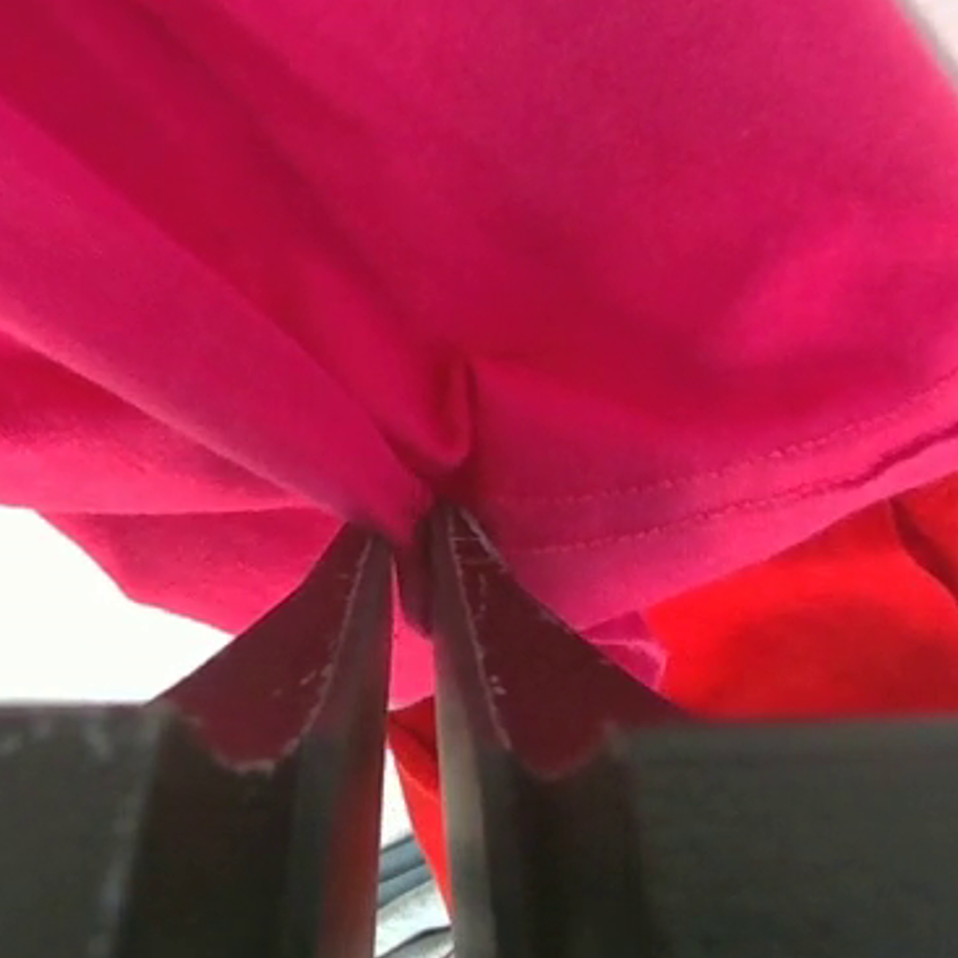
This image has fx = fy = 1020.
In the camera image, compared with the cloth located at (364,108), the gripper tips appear lower.
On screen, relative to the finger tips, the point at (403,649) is lower.
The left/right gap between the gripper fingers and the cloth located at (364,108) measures 0.5 cm left.
